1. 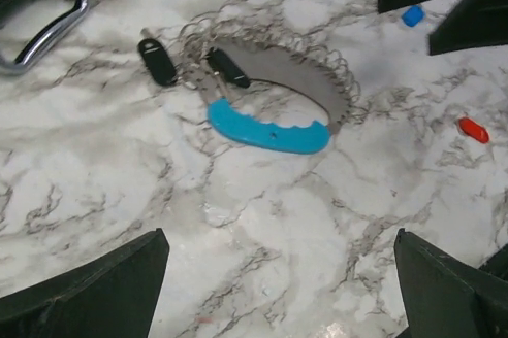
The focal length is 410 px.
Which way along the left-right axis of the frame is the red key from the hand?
Right

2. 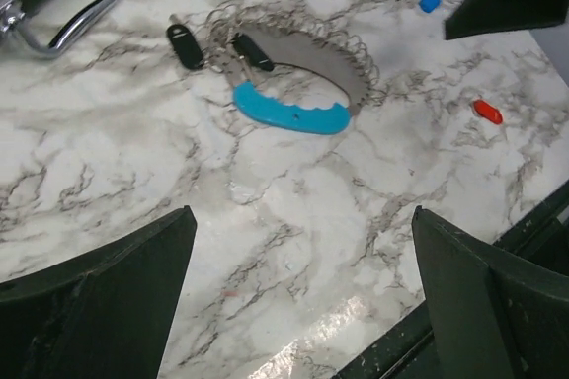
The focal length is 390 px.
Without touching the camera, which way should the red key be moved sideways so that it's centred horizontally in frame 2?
Left

